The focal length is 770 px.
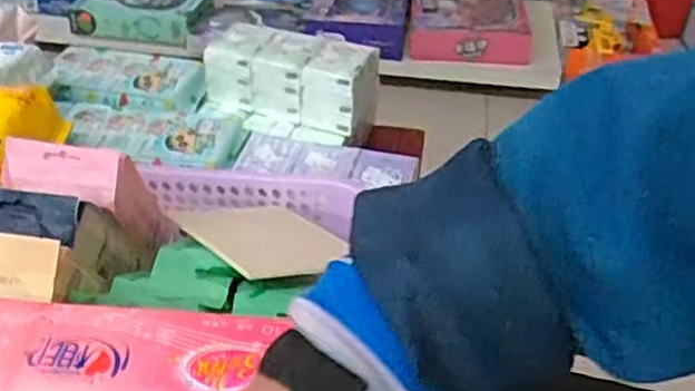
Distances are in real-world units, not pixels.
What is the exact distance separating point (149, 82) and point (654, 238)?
61.5 cm

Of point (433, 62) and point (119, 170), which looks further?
point (433, 62)

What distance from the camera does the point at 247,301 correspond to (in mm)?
535

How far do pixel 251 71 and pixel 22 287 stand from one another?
0.365 meters

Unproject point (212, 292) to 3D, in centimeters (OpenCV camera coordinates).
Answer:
(-9.5, 6.8, 53.3)

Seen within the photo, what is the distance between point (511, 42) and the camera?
5.842 feet

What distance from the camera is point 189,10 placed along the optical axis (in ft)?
6.890

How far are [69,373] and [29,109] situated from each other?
0.299 metres

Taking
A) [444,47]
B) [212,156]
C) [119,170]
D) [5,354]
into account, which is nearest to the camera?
[5,354]

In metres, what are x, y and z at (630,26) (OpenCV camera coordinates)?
(0.660, -0.397, 1.842)

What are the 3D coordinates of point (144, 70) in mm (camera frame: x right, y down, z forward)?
(-222, -136, 818)

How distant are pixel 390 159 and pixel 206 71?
22.6 cm

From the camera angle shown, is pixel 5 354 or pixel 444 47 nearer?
pixel 5 354

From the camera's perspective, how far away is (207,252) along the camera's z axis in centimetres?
55.9

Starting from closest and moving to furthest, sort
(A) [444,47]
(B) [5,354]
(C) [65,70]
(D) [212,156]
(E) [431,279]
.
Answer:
(E) [431,279], (B) [5,354], (D) [212,156], (C) [65,70], (A) [444,47]

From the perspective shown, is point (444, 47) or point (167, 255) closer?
point (167, 255)

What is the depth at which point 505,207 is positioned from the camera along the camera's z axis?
0.995 feet

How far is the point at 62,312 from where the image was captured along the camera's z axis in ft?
1.429

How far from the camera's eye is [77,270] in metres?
0.493

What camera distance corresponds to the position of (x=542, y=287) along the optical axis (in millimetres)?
292

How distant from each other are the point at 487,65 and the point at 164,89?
1.157m

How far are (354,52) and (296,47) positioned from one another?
62 millimetres

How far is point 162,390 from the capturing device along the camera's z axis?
397 mm
